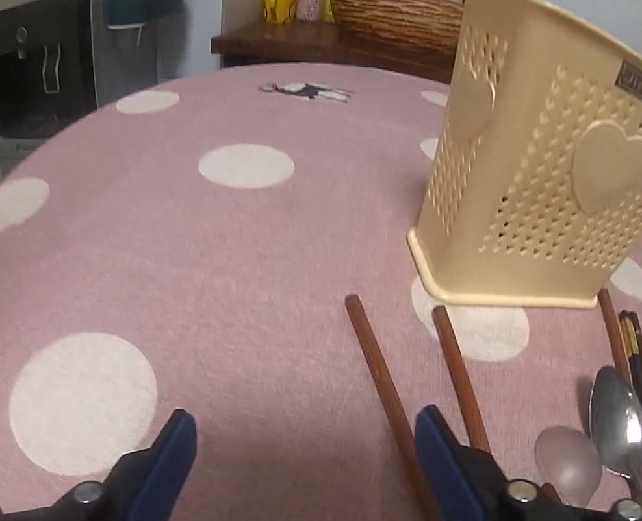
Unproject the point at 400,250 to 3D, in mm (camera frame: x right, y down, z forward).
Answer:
(47, -7, 233)

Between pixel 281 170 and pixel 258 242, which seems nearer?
pixel 258 242

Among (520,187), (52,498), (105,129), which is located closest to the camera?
(52,498)

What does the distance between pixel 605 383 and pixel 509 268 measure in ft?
0.258

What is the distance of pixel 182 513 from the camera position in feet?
0.362

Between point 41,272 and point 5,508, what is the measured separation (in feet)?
0.435

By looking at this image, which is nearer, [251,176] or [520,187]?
[520,187]

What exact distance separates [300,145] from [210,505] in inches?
10.89

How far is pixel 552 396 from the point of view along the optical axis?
16.6cm

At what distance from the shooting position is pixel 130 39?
0.610m

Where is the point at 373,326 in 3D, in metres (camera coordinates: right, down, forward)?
(0.025, 0.031, 0.187)

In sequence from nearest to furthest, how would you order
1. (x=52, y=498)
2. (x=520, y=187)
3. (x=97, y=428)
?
1. (x=52, y=498)
2. (x=97, y=428)
3. (x=520, y=187)

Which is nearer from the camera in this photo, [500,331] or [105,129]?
[500,331]

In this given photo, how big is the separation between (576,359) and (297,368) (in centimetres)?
15.6

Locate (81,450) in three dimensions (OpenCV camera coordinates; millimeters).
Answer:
(-92, 70, 119)

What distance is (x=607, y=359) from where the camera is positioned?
0.622 feet

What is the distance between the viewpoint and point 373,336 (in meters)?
0.179

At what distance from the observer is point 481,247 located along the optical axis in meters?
0.184

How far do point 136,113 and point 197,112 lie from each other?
0.065 m

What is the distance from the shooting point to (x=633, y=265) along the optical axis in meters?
0.276

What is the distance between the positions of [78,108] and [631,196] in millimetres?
827

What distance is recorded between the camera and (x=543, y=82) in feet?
0.399

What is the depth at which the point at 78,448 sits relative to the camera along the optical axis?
119 mm
